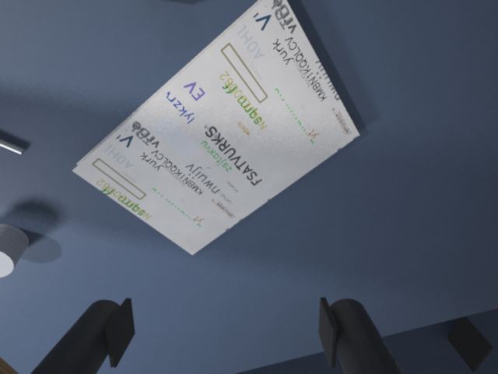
Measured sideways from the fingers, the position of the book at pixel x=224, y=131 is 14 millimeters to the left.
The left-right offset of the spot at pixel x=9, y=5 with respect to the end effector is 144 millimeters to the left.
The spot at pixel x=447, y=183 lies to the gripper's right.
Depth-wise, along the approach, the book at pixel x=224, y=131 lies in front of the fingers by 157 millimeters.
